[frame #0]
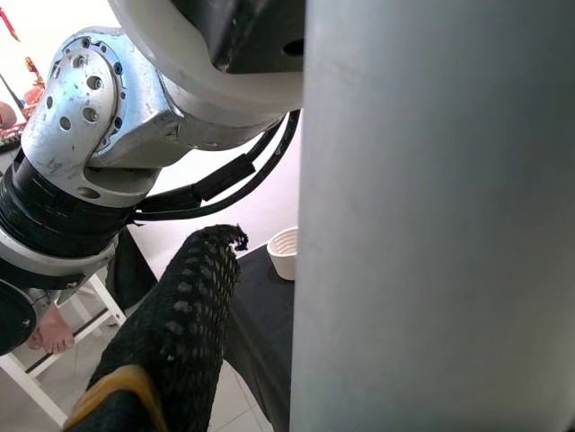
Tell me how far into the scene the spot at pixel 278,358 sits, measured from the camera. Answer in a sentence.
I'd estimate 349 mm.
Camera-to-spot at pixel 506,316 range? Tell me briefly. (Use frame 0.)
56 mm or so.
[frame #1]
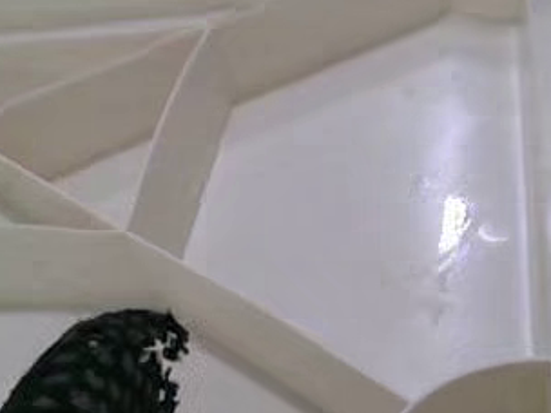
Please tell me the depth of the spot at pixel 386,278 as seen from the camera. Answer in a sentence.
It's about 200 mm away.
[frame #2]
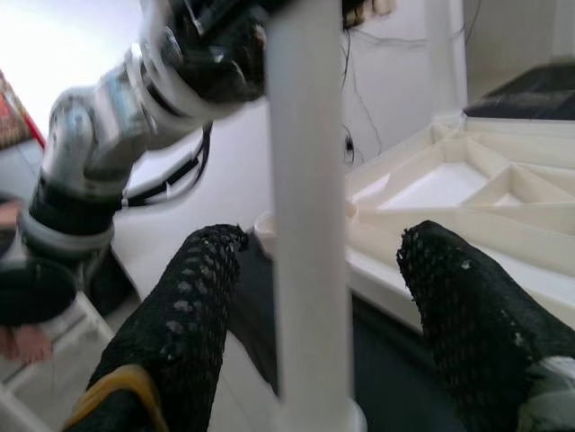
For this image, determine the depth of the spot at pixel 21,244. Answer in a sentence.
The camera is 255 mm from the spot at pixel 21,244.
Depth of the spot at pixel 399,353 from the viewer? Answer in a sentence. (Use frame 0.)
It's about 61 mm away.
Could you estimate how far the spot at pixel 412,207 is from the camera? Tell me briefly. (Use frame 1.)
Somewhere near 218 mm.
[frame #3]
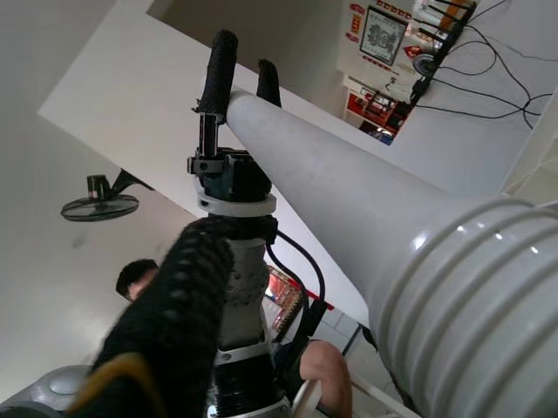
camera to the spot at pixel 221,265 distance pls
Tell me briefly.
Approximately 90 mm.
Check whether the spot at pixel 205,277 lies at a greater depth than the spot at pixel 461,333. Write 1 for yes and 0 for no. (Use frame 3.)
0
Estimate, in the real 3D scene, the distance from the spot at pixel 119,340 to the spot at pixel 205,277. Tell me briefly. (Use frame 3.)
roughly 23 mm
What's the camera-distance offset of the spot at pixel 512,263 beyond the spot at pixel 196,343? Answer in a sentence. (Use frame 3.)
The spot at pixel 512,263 sits 54 mm further back.
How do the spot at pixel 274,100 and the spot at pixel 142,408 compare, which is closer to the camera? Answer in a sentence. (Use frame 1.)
It's the spot at pixel 142,408.
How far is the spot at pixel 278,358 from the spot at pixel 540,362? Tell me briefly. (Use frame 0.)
~314 mm
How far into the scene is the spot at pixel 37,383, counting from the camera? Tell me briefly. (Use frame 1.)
About 76 mm from the camera.
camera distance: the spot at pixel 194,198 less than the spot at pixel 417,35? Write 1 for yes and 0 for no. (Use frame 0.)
0
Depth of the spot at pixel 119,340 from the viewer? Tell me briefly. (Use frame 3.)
Approximately 66 mm.
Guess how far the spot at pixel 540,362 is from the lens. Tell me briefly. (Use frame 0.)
61 mm from the camera.
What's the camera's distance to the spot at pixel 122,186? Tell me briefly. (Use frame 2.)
Depth: 265 mm.
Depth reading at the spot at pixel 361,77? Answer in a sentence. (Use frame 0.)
Its depth is about 51 mm.
